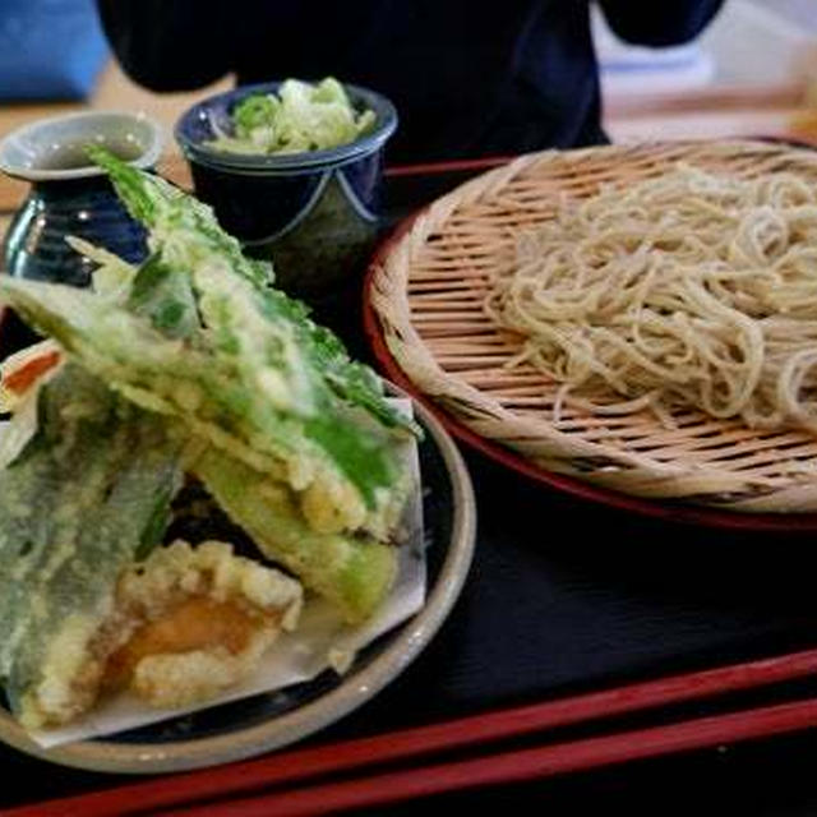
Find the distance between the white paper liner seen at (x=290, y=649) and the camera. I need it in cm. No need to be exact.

48 cm

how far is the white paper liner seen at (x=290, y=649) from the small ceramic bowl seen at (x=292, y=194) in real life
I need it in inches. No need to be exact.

9 in

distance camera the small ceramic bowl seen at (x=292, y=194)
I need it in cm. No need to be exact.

62 cm

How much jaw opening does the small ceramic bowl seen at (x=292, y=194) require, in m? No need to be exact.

0.08 m

